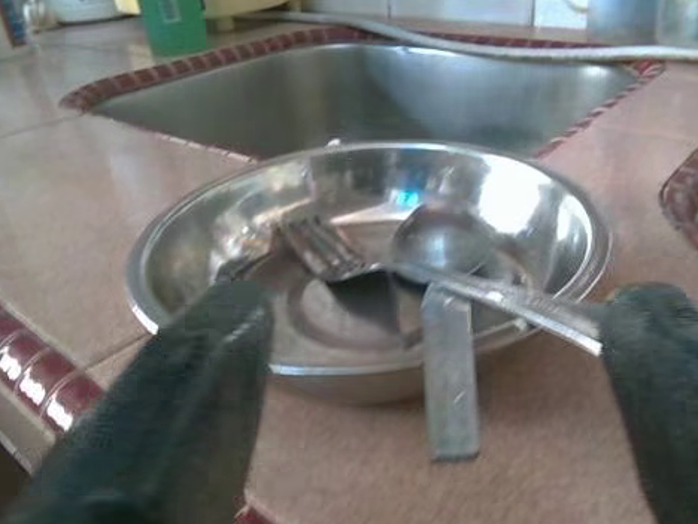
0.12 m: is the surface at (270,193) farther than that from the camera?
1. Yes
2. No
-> 1. Yes
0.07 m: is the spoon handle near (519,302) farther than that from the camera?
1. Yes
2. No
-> 1. Yes
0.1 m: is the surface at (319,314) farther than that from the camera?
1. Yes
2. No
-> 1. Yes
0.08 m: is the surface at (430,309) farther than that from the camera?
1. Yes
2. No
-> 1. Yes
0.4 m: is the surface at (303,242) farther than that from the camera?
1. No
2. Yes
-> 1. No
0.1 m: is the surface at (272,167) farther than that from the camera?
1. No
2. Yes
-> 2. Yes
